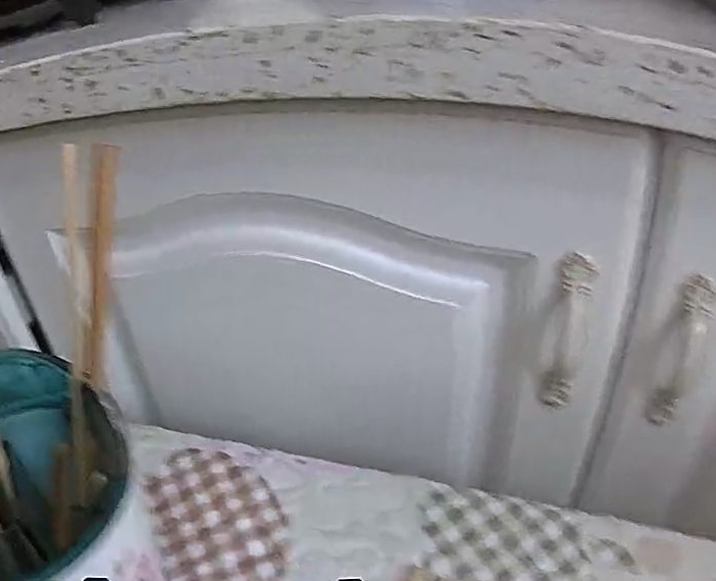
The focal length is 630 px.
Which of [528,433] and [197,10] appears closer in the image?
[197,10]

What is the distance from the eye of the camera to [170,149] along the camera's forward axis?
1.155 ft

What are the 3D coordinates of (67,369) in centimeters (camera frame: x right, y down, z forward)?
(-13.0, 3.3, 26.1)

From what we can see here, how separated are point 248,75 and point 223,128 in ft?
0.154

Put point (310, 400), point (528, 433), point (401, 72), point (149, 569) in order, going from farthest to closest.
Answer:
point (310, 400), point (528, 433), point (401, 72), point (149, 569)

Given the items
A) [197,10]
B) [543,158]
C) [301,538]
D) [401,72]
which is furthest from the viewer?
[197,10]

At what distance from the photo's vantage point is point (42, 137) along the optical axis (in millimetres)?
364

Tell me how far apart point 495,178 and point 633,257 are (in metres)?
0.087

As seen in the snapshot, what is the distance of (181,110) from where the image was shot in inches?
13.08

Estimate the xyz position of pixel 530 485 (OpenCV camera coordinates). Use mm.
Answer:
(131, 135, 437)

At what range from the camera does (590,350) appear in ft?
1.180

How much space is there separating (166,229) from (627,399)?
31.2 cm

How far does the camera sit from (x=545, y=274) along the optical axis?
0.342 metres

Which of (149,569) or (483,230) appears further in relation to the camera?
(483,230)

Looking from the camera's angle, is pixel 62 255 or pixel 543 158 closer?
pixel 543 158

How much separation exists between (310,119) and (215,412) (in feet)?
0.861

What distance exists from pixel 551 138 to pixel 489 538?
21.4cm

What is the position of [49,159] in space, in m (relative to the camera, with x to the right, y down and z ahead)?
(-0.196, -0.095, 0.376)

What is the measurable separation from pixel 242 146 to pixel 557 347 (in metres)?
0.211

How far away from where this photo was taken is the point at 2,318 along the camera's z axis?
1.479 feet

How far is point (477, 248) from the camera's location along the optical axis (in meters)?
0.347

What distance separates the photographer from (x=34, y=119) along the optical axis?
33.5cm

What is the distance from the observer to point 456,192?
1.076 ft
